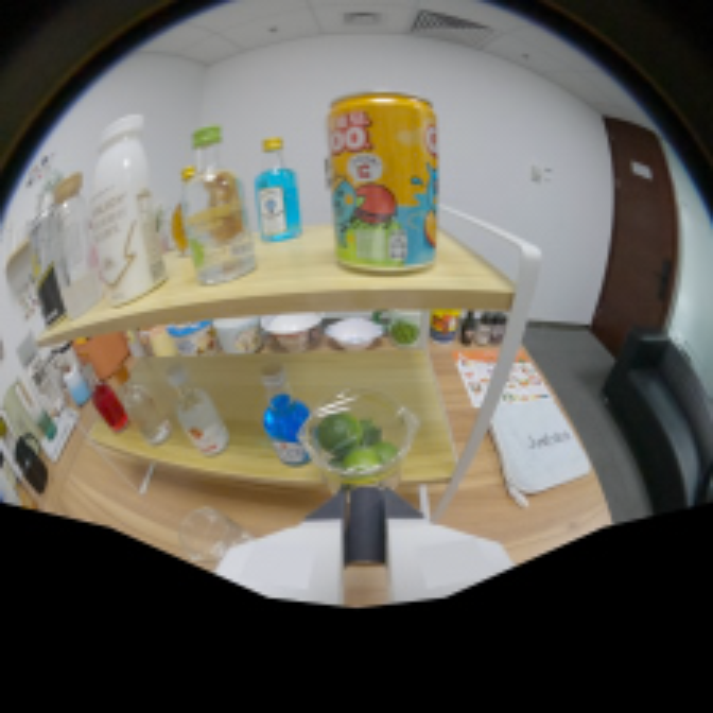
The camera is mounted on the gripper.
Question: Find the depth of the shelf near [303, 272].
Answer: 143mm

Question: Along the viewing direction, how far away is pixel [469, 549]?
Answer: 65mm

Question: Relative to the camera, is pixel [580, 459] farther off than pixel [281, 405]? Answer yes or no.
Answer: yes

